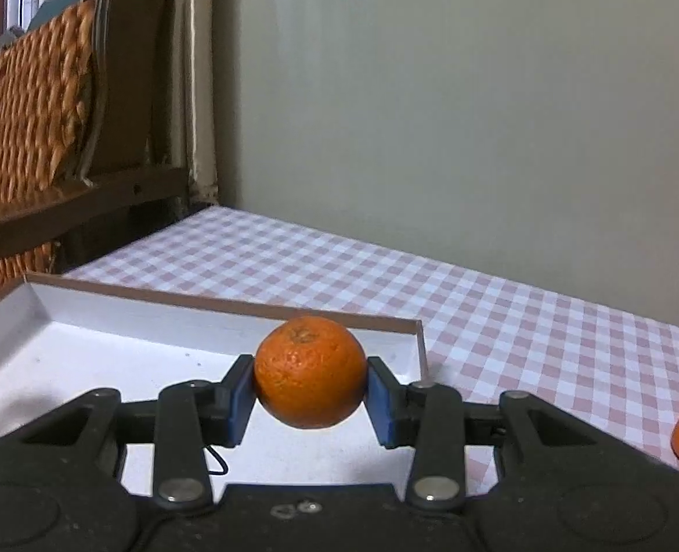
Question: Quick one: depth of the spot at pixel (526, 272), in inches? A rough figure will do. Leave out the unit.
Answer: 18

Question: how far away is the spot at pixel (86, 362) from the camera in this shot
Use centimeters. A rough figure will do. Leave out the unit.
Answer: 27

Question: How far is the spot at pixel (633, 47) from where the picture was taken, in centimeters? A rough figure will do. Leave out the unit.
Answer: 31

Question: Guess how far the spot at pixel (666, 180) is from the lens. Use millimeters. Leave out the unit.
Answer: 339

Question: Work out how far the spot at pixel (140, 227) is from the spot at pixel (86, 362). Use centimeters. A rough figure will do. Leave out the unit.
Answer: 32

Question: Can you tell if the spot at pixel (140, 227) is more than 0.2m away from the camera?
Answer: yes

